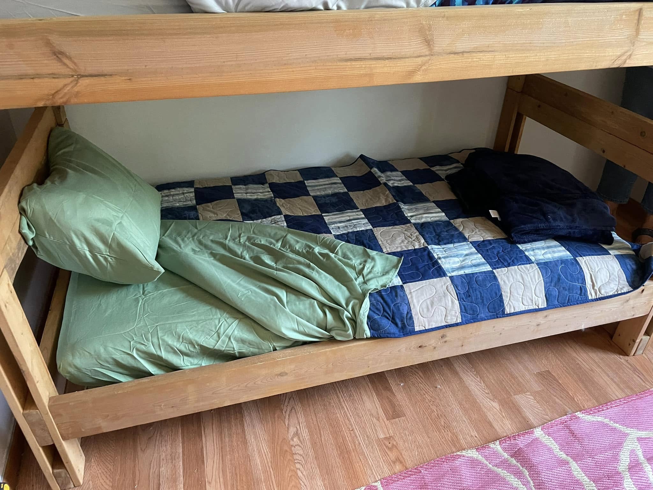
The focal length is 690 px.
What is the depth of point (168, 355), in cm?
175.4
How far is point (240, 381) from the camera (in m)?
1.80
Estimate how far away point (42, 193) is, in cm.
163.0
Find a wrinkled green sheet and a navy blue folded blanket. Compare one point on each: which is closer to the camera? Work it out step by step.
Wrinkled green sheet: at (219, 301), depth ≈ 185.1 cm
Navy blue folded blanket: at (531, 197), depth ≈ 219.9 cm
Depths: 185.1 < 219.9
Closer: wrinkled green sheet
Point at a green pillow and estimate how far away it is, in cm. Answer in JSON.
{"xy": [92, 213], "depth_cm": 167.0}
